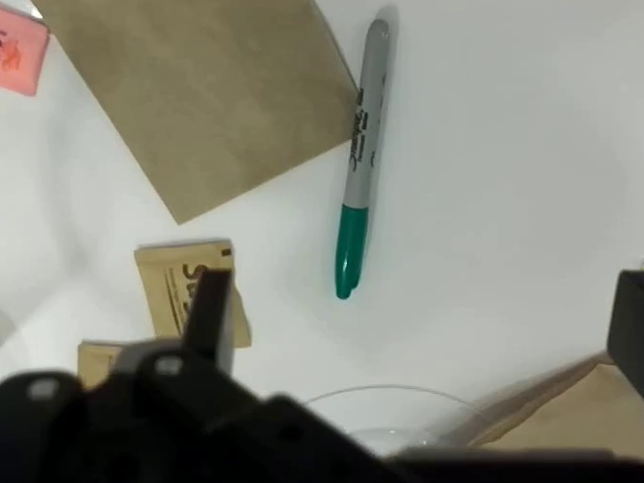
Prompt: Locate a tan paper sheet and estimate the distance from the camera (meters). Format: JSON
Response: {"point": [207, 52], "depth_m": 0.308}

